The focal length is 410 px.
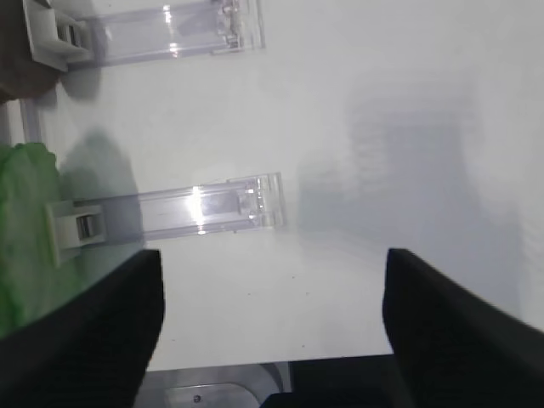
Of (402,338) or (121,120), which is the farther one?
(121,120)

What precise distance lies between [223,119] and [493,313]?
235 mm

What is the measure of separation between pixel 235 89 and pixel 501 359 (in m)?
0.252

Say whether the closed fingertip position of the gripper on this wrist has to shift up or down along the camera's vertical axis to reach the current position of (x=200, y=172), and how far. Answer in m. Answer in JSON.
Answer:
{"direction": "up", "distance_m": 0.039}

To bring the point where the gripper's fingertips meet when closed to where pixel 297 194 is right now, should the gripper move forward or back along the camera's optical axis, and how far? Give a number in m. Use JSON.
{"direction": "forward", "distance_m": 0.169}

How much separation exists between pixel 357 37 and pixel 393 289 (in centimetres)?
21.7

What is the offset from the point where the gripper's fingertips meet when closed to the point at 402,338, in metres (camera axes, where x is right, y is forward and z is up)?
(0.033, -0.015, -0.013)

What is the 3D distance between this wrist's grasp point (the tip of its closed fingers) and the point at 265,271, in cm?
17.7

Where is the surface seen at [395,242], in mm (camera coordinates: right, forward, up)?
(85, 290, -36)

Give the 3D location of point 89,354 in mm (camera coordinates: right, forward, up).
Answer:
(-34, 77, -30)

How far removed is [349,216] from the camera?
0.291 m

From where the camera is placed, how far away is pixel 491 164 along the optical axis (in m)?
0.284

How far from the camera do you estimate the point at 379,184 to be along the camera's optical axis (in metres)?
0.289

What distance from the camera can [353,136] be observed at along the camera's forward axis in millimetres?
288

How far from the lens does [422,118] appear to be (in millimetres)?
285

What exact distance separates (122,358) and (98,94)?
0.244 meters

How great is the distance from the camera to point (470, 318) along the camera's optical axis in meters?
0.081

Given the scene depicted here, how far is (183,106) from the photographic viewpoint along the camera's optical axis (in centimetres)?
29.3

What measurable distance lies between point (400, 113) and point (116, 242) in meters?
0.220

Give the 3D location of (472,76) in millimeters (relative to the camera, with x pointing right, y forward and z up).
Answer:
(133, 282, 77)

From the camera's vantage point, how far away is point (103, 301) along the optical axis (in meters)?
0.088

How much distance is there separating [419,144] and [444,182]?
3.2cm

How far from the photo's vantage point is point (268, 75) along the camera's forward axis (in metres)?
0.288

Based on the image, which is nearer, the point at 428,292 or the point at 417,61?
the point at 428,292
